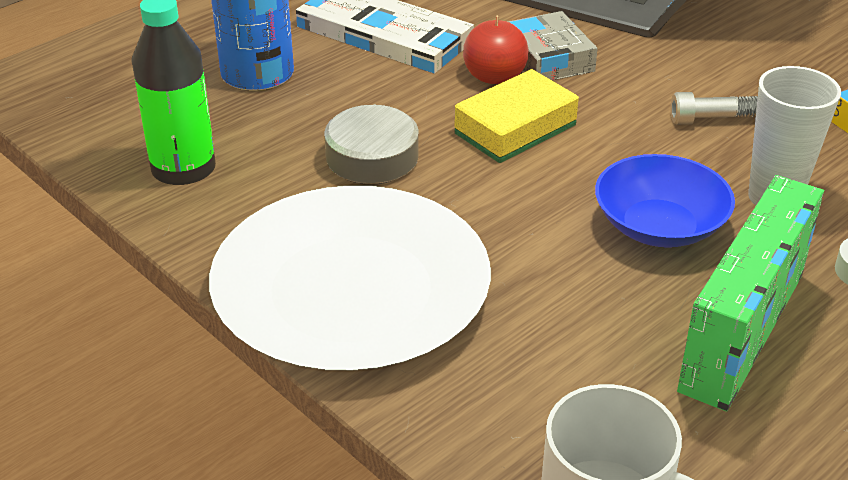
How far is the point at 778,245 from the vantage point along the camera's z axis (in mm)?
886

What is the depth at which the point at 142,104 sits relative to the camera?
1.05m

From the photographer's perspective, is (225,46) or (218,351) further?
(218,351)

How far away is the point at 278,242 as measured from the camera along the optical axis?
1013mm

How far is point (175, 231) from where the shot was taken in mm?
1040

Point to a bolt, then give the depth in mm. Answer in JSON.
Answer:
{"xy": [709, 107], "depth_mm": 1150}

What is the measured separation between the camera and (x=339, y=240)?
1.02 metres

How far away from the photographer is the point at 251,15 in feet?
3.78

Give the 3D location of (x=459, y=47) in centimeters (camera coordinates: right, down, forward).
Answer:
(3.7, -20.0, 126.2)

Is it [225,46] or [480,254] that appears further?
[225,46]

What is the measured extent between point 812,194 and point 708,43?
1.281ft

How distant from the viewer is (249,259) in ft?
3.25

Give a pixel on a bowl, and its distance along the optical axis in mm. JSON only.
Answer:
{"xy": [664, 199], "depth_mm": 1067}

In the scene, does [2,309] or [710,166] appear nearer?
[710,166]

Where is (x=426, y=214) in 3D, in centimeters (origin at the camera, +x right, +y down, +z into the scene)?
(0.2, -2.2, 102.9)

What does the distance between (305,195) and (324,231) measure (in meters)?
0.04

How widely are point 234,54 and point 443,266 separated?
34.3cm

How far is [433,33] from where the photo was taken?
125.6 cm

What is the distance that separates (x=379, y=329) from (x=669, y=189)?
0.30 m
